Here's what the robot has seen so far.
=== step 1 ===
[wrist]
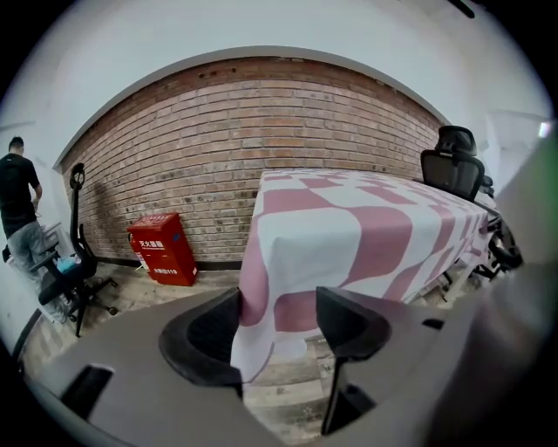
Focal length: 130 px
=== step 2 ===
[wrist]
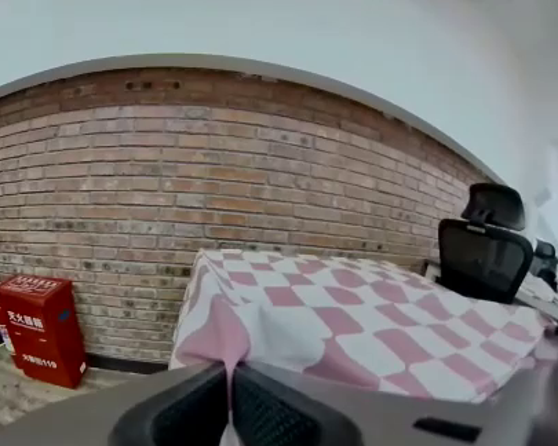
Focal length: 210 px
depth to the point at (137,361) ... 0.75 m
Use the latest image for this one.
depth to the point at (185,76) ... 0.73 m
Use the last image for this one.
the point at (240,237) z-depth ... 0.87 m
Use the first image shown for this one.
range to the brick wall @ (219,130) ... 0.63 m
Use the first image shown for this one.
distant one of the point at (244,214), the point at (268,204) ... the point at (244,214)
